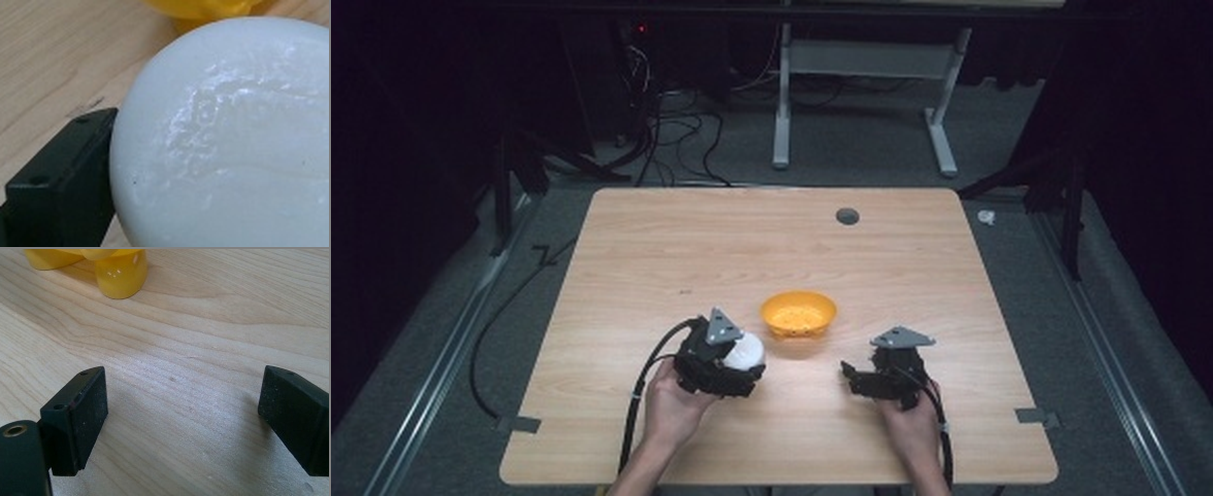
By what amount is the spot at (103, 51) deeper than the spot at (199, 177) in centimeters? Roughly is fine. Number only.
13

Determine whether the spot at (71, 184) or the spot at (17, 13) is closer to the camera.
spot at (71, 184)

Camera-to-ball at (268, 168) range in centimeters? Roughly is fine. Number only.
7

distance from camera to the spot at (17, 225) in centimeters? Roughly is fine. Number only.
7

